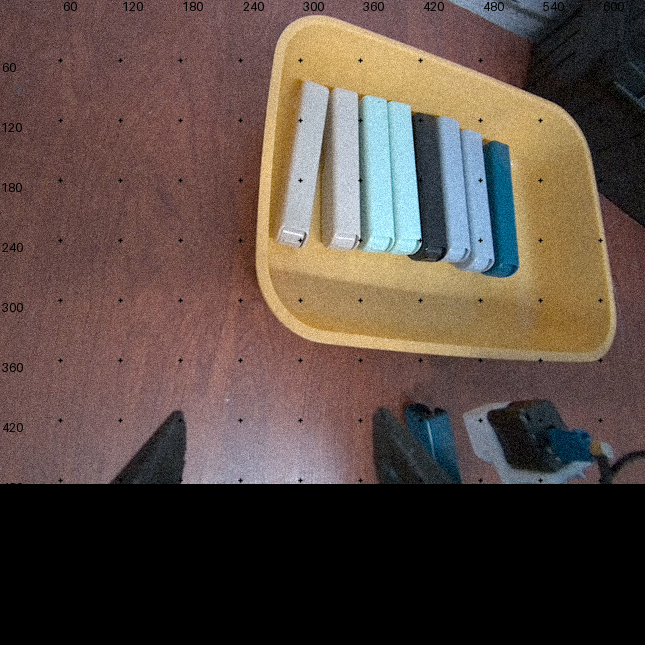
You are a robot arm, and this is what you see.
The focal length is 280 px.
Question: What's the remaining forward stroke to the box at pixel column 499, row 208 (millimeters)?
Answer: around 217 mm

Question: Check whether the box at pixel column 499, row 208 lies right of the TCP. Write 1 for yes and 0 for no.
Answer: 1

